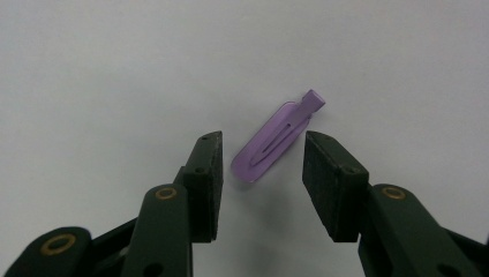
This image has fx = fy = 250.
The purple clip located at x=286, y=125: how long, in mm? Looks like 53mm.
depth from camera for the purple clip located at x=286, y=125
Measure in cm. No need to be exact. Roughly 12cm from the viewpoint.
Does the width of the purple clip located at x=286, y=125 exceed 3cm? nope
